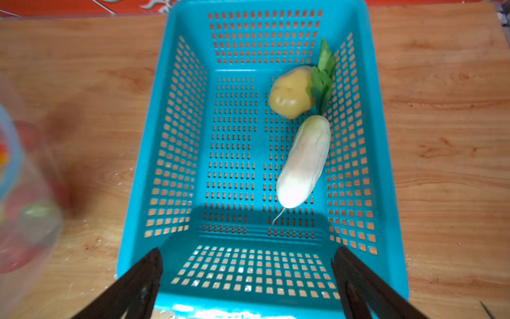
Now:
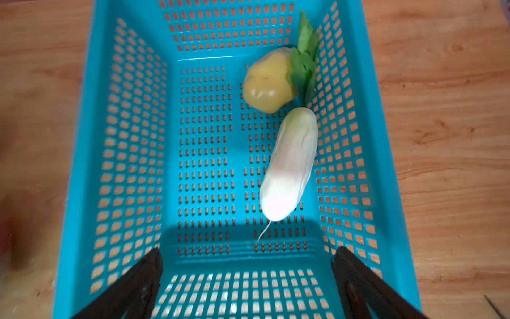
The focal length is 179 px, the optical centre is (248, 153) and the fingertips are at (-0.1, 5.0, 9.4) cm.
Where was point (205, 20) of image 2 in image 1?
[243, 40]
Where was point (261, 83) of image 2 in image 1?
[285, 93]
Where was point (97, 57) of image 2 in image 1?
[165, 63]
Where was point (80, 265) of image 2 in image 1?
[138, 227]
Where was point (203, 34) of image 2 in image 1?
[240, 51]
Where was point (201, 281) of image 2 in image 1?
[221, 253]
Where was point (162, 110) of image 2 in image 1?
[200, 109]
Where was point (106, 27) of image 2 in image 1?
[172, 42]
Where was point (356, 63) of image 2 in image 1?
[365, 82]
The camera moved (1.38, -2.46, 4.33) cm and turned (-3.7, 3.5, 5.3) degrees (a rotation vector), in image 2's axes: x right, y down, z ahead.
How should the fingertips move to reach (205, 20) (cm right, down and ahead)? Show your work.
Match in image 1: (243, 40)
Lens distortion: small
With the camera's turn undone = (243, 40) rotated by (3.7, -3.5, -5.3) degrees = (220, 24)
Shift in x = 220 - 205 = 15 px
Pixels from centre = 220 - 248 = -28 px
Depth = (focal length * move right - pixels from centre * move ahead) / shift = (179 * 1.38 - (-28) * 4.33) / 15 = (247.02 - (-121.24)) / 15 = 368.26 / 15 = 24.6 cm
Right of the camera: about -6.0 cm
Down from the camera: about -17.3 cm
From the fingertips = (right, down, depth) - fingertips = (-6.0, -17.3, 24.6) - (-0.1, 5.0, 9.4) = (-5.9, -22.3, 15.2) cm
Between the fingers? no
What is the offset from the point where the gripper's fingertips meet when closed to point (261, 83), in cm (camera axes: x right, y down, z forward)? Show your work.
Match in image 1: (285, 93)
Lens distortion: small
With the camera's turn undone = (285, 93) rotated by (3.7, -3.5, -5.3) degrees = (268, 78)
Shift in x = 268 - 261 = 7 px, too small to triangulate
Estimated depth: about 21.8 cm
Right of the camera: about 1.5 cm
Down from the camera: about -8.0 cm
From the fingertips = (right, down, depth) - fingertips = (1.5, -8.0, 21.8) - (-0.1, 5.0, 9.4) = (1.6, -13.0, 12.4) cm
Between the fingers? no
